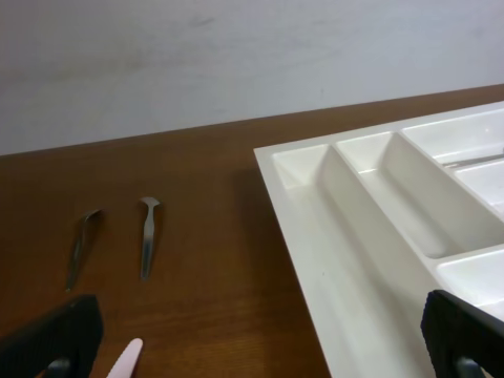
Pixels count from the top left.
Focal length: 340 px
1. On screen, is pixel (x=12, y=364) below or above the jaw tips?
below
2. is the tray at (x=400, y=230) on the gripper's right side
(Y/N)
Y
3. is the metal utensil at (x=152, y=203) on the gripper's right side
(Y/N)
N
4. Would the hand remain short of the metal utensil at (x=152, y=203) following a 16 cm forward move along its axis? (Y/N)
Y
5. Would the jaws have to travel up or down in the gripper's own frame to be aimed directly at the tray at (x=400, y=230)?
down
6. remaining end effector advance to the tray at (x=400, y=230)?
159 mm
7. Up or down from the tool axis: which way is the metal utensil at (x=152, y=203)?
down
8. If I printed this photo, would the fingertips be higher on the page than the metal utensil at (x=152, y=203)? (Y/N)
N
